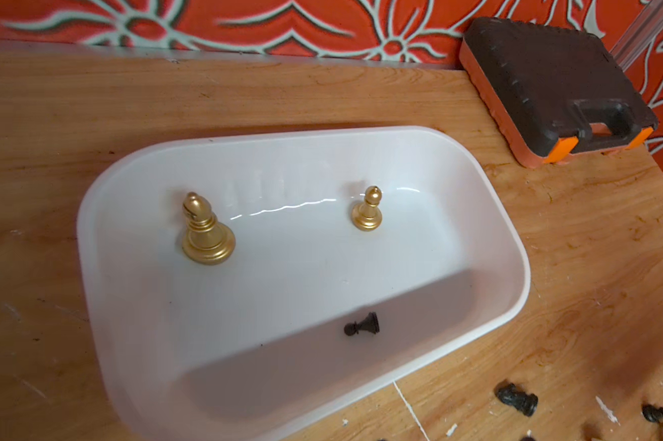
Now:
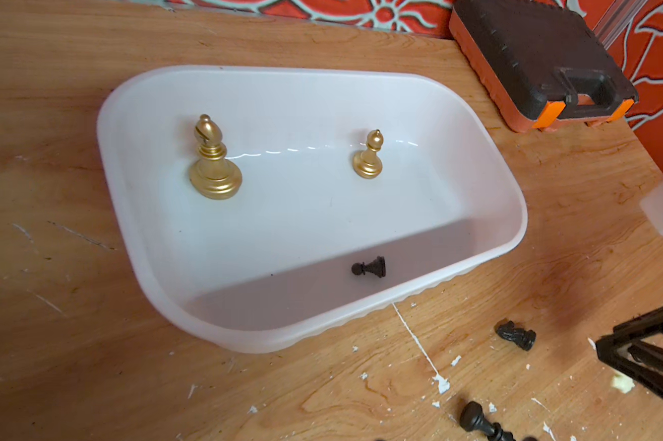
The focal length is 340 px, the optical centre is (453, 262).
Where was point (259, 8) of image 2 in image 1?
[265, 49]
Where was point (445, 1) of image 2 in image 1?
[456, 31]
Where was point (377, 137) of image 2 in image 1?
[376, 193]
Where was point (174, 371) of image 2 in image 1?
out of view
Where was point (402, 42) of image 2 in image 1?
[410, 76]
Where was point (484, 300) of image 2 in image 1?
[484, 359]
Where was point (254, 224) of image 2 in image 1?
[246, 290]
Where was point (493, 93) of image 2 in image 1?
[502, 127]
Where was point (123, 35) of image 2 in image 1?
[125, 92]
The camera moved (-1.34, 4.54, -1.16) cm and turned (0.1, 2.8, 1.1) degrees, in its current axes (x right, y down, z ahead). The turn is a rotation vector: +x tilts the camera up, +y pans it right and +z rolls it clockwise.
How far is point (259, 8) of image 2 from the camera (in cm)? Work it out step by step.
In image 1: (265, 49)
Lens distortion: small, but non-square pixels can throw off triangulation
Depth: about 34.5 cm
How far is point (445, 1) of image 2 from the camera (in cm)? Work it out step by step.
In image 1: (456, 31)
Lens distortion: small, but non-square pixels can throw off triangulation
Depth: about 45.0 cm
